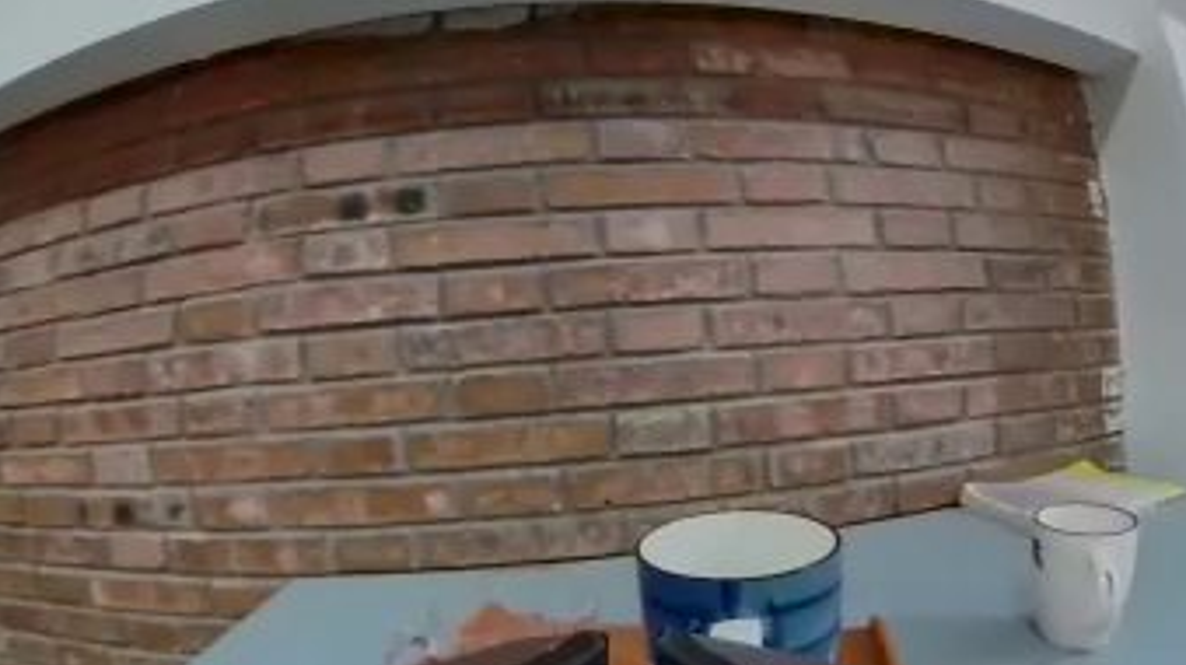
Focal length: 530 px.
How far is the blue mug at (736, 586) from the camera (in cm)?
18.1
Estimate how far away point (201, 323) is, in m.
0.557
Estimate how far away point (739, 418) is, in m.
0.624
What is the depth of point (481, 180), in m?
0.588
